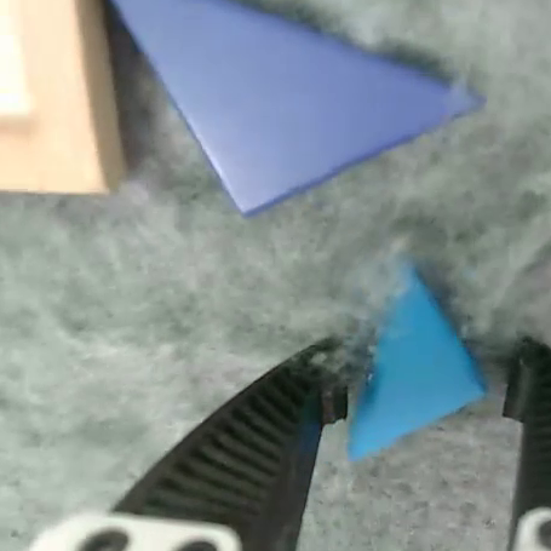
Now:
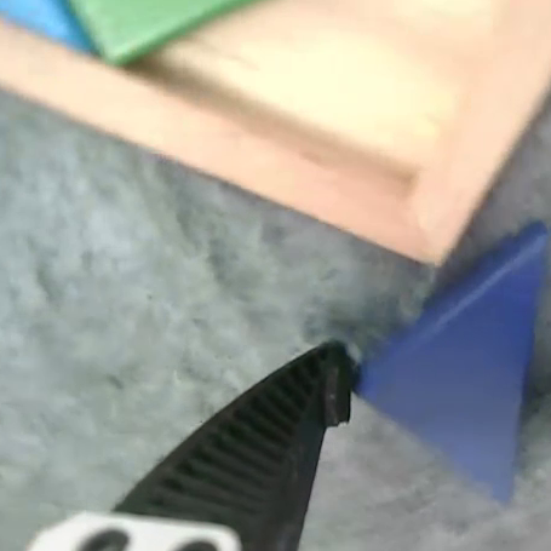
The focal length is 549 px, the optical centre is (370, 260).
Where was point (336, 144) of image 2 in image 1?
out of view
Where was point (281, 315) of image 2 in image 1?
[41, 310]
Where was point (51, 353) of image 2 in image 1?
out of view
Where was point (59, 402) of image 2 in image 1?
out of view
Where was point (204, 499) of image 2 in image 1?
on the gripper
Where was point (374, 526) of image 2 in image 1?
hidden
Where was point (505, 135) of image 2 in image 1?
[68, 45]
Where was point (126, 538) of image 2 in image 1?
on the gripper
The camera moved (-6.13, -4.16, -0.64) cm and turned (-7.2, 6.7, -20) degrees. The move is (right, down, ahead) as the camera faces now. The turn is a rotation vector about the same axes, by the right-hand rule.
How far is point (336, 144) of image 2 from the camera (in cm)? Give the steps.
Match in image 1: out of view, so can't triangulate
Estimated depth ≈ 9.2 cm
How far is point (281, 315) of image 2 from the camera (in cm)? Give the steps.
Match in image 1: (41, 310)
Lens distortion: small
With the camera's turn undone = (41, 310) rotated by (7.2, -6.7, 20) degrees = (-41, 105)
Shift in x = -41 − 281 = -322 px
Pixels from centre = -41 − 370 = -411 px
Depth = (focal length × move right − pixels from centre × move ahead) / shift = (549 × (-6.13) − (-411) × (-0.64)) / (-322) = (-3365.37 − 263.04) / (-322) = -3628.41 / (-322) = 11.3 cm
